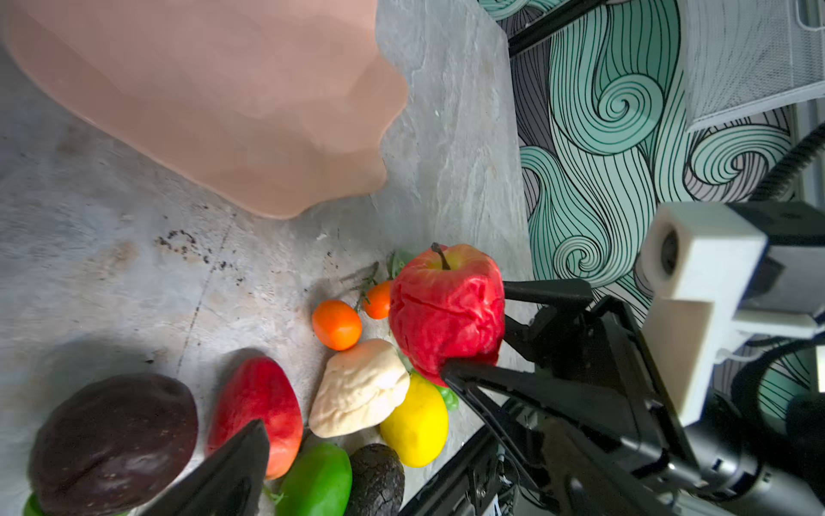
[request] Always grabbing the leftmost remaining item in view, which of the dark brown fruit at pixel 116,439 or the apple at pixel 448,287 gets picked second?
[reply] the apple
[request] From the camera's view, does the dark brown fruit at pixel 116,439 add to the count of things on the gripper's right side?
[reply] no
